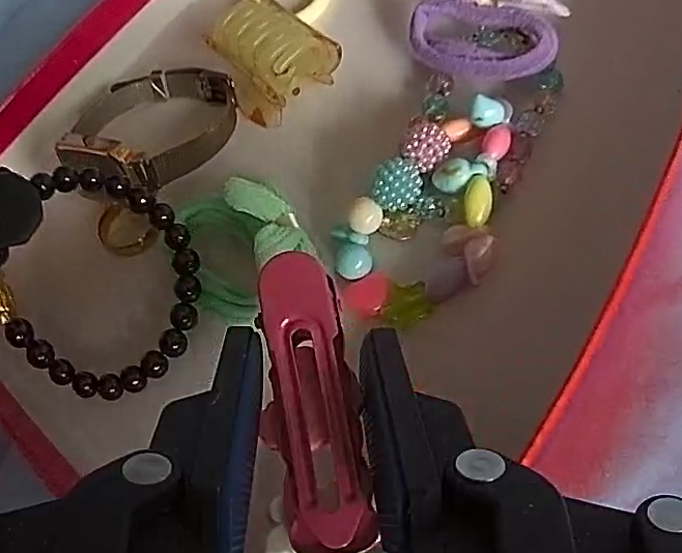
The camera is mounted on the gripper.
1. Say how far pixel (542, 273) is from pixel (296, 311).
[a] 0.03 m
[b] 0.07 m
b
2. does the camera sit more than 0.17 m from pixel (60, 96)
[a] Yes
[b] No
a
3. 0.21 m: is pixel (411, 353) farther than that from the camera?
[a] Yes
[b] No
b
4. what is distance of pixel (662, 288) to the camera
[a] 0.08 m
[b] 0.14 m
[c] 0.24 m
[d] 0.04 m
b
5. Looking at this photo, what's the depth of pixel (301, 342)?
[a] 0.12 m
[b] 0.58 m
[c] 0.20 m
[d] 0.34 m
a
6. Please give distance of pixel (662, 288) from pixel (301, 342).
[a] 0.04 m
[b] 0.09 m
[c] 0.06 m
b
7. which is deeper pixel (148, 549) or pixel (542, 273)
[a] pixel (542, 273)
[b] pixel (148, 549)
a
